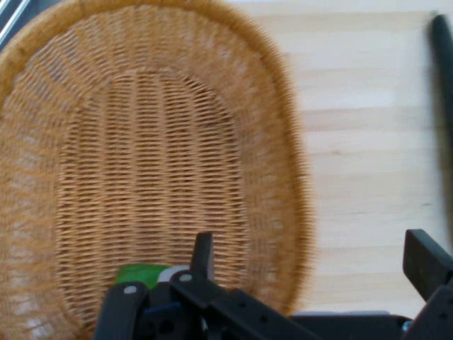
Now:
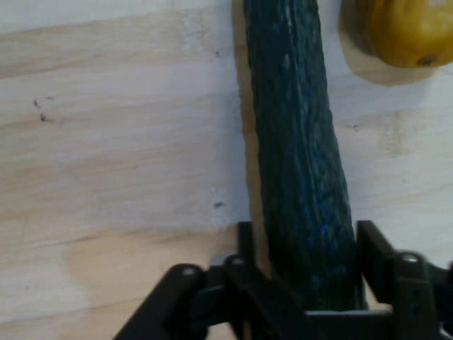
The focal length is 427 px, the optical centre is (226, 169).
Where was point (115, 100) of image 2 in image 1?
[372, 147]
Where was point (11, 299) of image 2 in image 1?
[325, 235]
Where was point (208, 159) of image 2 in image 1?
[420, 181]
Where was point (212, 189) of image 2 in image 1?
[423, 196]
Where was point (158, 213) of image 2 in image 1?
[396, 204]
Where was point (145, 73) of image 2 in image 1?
[386, 135]
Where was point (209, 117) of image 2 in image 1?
[420, 160]
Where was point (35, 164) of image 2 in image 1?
[334, 173]
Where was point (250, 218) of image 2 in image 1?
[443, 213]
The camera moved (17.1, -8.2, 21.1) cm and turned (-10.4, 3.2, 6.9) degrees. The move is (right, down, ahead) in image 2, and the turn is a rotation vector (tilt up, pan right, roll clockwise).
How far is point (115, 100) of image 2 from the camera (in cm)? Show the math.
Same point in image 1: (372, 147)
Lens distortion: small
Without the rotation = (372, 147) rotated by (10.4, -3.2, -6.9) degrees = (341, 53)
Shift in x = 341 − 115 = 226 px
Pixels from centre = 341 − 226 = 115 px
Depth = (focal length × move right − pixels from centre × move ahead) ÷ shift = (427 × 17.1 − 115 × 21.1) ÷ 226 = (7301.7 − 2426.5) ÷ 226 = 4875.2 ÷ 226 = 21.6 cm
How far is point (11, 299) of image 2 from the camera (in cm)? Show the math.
Same point in image 1: (325, 235)
Lens distortion: small
Without the rotation = (325, 235) rotated by (10.4, -3.2, -6.9) degrees = (302, 146)
Shift in x = 302 − 11 = 291 px
Pixels from centre = 302 − 226 = 76 px
Depth = (focal length × move right − pixels from centre × move ahead) ÷ shift = (427 × 17.1 − 76 × 21.1) ÷ 291 = (7301.7 − 1603.6) ÷ 291 = 5698.1 ÷ 291 = 19.6 cm
